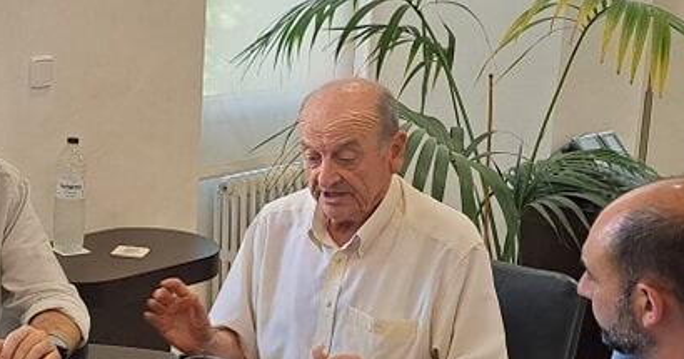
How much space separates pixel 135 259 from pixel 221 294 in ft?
2.79

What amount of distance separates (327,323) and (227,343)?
21cm

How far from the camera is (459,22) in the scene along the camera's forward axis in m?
5.26

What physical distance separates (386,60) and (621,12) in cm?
183

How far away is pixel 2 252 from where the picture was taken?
2472mm

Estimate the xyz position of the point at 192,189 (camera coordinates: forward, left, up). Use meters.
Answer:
(4.07, 0.47, -0.03)

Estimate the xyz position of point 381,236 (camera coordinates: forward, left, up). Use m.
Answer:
(2.43, -0.07, -0.11)

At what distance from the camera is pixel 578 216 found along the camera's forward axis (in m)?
4.10

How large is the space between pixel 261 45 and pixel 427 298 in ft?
6.82

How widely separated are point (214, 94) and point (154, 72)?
0.80 m

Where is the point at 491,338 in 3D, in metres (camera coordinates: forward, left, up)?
(2.33, -0.26, -0.28)

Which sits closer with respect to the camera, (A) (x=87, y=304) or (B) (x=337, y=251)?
(B) (x=337, y=251)

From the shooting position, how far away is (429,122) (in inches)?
145

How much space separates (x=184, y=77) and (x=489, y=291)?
1.83 metres

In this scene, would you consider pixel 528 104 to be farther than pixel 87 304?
Yes

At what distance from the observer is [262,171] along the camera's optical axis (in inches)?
192

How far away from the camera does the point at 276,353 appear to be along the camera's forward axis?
2528 mm

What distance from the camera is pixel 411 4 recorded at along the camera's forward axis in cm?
378

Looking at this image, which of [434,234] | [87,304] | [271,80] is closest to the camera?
[434,234]

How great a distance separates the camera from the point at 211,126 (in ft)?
15.2

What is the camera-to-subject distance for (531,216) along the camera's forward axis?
14.5 ft

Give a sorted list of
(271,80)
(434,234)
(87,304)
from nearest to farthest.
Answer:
1. (434,234)
2. (87,304)
3. (271,80)

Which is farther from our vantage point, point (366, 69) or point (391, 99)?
point (366, 69)
